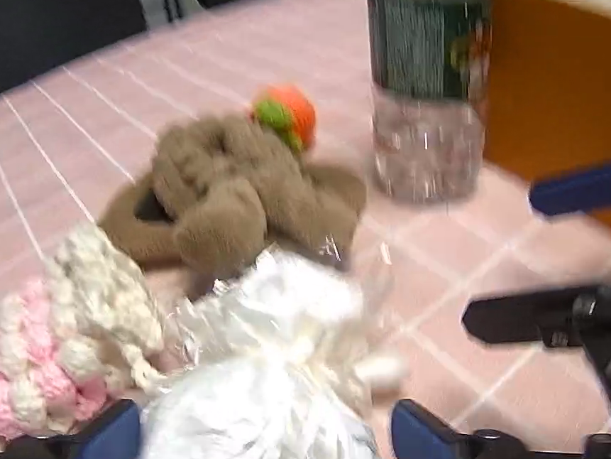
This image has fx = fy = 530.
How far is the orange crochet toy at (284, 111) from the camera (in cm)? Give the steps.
True size ~ 4.1 cm
Endpoints: (261, 92), (314, 136)
Size in the image = sqrt((314 - 261)**2 + (136 - 92)**2) = 69 px
Depth = focal length * true size / size in the image = 530 * 4.1 / 69 = 31.5 cm
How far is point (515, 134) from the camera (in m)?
0.264
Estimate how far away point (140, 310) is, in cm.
19.1
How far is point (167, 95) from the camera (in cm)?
42.3
